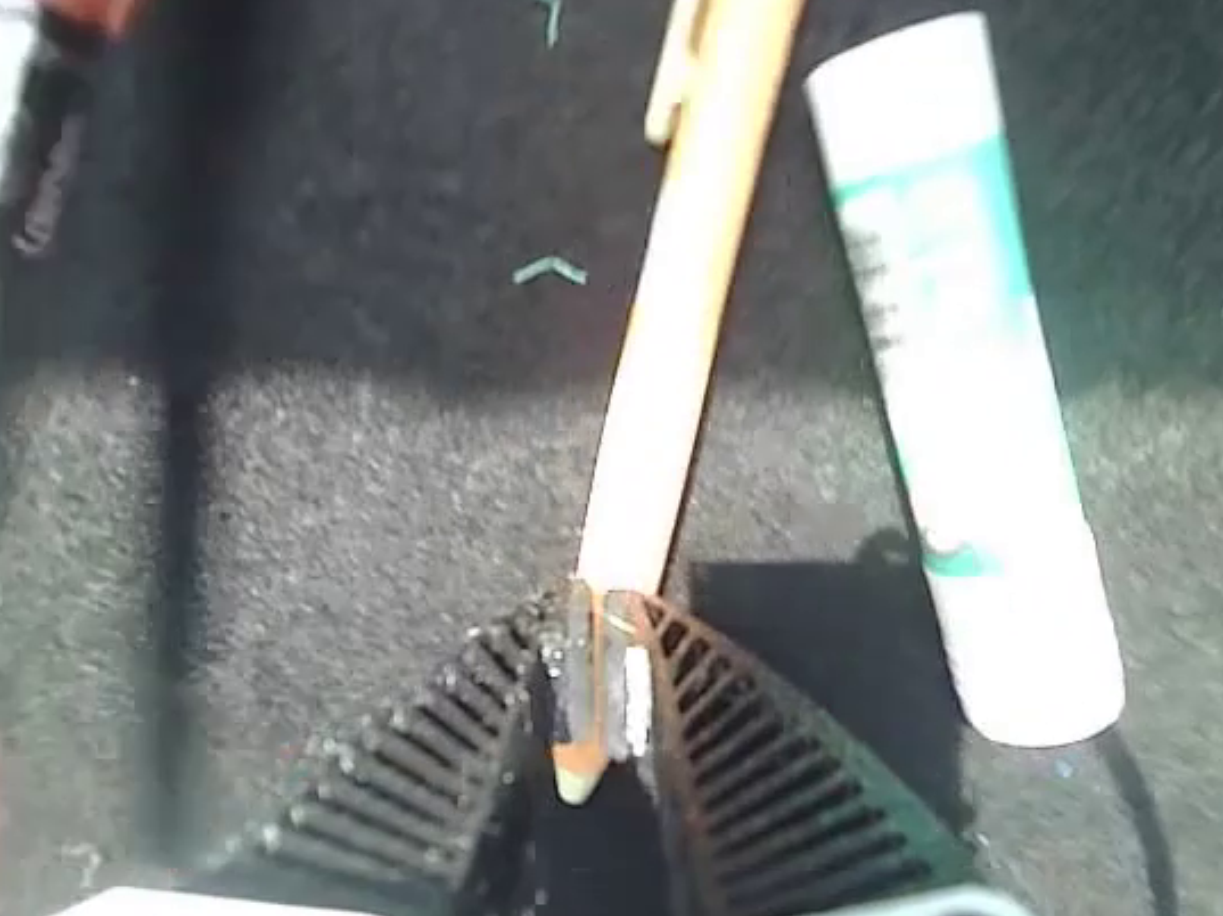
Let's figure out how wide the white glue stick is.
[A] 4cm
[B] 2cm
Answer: B
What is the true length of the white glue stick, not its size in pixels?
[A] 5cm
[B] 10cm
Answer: B
